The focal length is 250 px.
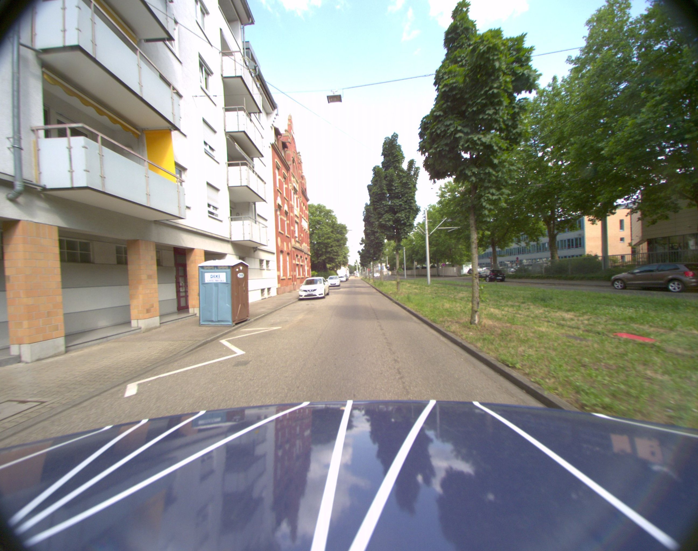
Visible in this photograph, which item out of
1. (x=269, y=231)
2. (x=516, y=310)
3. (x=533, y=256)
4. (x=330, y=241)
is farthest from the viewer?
(x=533, y=256)

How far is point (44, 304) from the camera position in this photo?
510cm

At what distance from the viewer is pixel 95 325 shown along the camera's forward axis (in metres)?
7.28

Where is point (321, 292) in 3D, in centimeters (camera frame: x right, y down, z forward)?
(-192, 94, 1641)

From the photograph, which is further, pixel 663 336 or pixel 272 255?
pixel 272 255

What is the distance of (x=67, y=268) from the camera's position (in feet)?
21.9

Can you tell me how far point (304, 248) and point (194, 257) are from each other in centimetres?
2225

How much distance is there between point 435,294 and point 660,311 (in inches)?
350

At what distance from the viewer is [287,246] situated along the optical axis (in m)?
23.8

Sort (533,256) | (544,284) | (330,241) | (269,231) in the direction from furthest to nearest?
1. (533,256)
2. (330,241)
3. (544,284)
4. (269,231)

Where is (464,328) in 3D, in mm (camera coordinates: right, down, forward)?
(2826, 1247, 6063)

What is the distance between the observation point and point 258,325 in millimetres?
9136

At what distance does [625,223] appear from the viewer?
43.5m

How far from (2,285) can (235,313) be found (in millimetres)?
4600

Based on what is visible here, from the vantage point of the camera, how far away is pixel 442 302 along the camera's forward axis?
11.6m

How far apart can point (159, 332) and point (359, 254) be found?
40.9m

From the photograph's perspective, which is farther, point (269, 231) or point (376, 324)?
point (269, 231)

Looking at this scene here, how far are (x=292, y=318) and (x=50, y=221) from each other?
6933 mm

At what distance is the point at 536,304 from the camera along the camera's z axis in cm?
960

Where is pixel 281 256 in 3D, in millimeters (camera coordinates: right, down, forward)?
(-6249, -1959, 22164)

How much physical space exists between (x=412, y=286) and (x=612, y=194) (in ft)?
48.1

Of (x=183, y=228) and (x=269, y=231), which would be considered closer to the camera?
(x=183, y=228)

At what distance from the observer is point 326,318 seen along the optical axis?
31.1 ft
